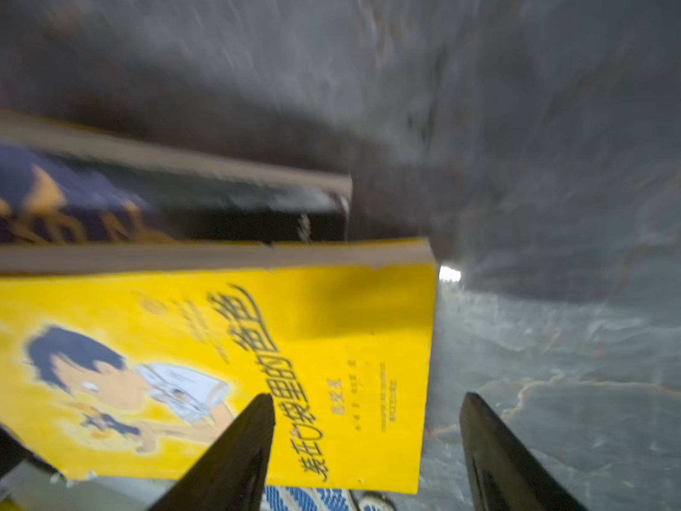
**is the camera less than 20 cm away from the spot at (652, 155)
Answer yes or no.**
yes

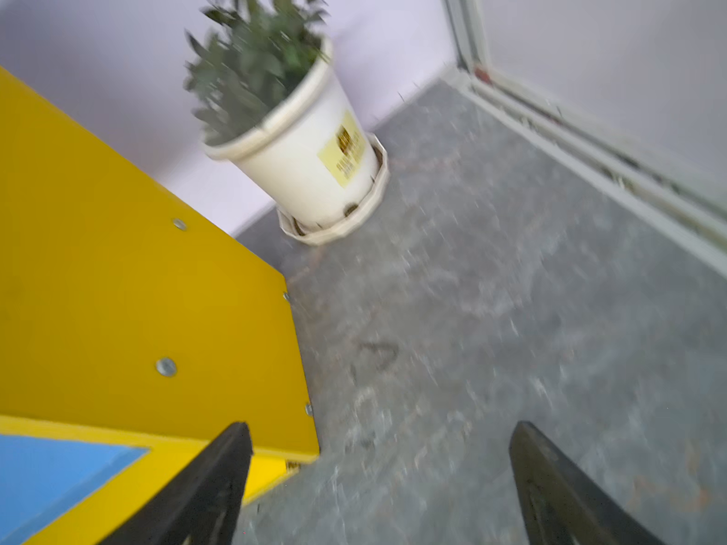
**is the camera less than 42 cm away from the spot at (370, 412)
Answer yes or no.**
yes

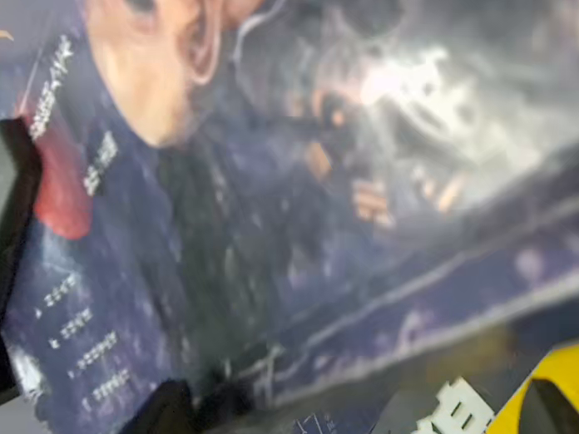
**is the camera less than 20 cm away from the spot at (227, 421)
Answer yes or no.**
yes

